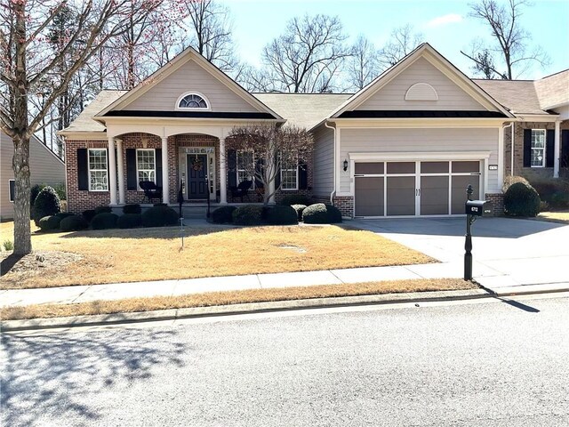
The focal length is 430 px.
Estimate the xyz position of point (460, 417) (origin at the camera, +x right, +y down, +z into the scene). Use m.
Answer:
(1.37, 1.60, 3.38)

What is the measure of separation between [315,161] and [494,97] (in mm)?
10652

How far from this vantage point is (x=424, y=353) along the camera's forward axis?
4656 mm

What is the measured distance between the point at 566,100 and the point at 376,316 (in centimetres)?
2044

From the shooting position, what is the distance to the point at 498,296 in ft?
22.6

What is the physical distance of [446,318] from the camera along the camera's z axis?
5.83 meters

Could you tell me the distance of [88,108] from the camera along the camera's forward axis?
21.6 m

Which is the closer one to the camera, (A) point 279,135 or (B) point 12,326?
(B) point 12,326

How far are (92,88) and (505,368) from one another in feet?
37.2

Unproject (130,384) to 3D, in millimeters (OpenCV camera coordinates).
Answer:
(-1452, 1611, 4062)

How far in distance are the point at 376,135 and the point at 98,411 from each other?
15530mm

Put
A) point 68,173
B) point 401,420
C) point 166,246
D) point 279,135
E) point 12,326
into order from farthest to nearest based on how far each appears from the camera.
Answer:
point 68,173 → point 279,135 → point 166,246 → point 12,326 → point 401,420

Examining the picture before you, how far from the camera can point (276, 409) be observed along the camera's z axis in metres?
3.56

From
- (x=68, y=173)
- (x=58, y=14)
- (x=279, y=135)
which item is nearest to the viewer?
(x=58, y=14)

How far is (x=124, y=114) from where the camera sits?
17547mm

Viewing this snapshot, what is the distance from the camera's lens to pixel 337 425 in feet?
10.8

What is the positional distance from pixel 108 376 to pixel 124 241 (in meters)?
8.52

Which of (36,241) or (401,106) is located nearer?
(36,241)

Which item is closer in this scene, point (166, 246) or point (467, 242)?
point (467, 242)

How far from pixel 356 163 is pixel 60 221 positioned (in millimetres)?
11933

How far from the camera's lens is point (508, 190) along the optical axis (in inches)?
682

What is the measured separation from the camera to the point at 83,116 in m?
20.8

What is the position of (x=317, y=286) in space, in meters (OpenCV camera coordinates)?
(0.57, 1.25, 7.33)
